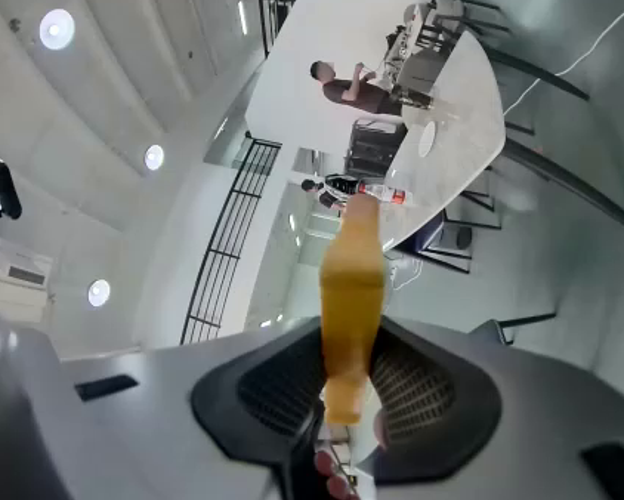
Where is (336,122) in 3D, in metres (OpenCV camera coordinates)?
(0.444, -2.594, 4.022)

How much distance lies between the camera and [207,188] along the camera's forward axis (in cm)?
520.8

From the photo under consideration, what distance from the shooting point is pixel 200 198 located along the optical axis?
5170 mm

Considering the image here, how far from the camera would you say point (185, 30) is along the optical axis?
3.368m

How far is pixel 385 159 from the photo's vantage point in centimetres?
392.5

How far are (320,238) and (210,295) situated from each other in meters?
3.320

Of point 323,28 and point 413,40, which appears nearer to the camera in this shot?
point 413,40

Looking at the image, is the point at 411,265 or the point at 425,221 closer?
the point at 425,221

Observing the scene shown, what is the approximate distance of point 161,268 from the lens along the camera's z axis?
16.184ft

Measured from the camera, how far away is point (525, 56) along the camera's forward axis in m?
0.717

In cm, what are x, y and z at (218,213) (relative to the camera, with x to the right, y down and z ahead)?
(-224.4, -80.5, 513.6)

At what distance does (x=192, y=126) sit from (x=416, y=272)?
6391mm

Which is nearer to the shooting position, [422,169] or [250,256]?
[422,169]

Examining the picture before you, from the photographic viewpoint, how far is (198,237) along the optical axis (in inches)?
198.50

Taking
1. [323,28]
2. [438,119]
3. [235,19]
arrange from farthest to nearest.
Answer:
[235,19] > [323,28] > [438,119]

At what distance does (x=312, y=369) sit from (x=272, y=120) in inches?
213.19

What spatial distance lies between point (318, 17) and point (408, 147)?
2932 millimetres

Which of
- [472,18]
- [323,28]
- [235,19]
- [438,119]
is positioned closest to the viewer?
[438,119]

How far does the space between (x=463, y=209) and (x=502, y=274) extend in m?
0.704

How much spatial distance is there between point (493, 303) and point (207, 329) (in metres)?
5.171

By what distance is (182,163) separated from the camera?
5.137 meters

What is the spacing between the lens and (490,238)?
46.92 inches

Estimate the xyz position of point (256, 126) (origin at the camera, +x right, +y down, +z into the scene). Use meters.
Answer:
(-1.443, -2.956, 4.900)
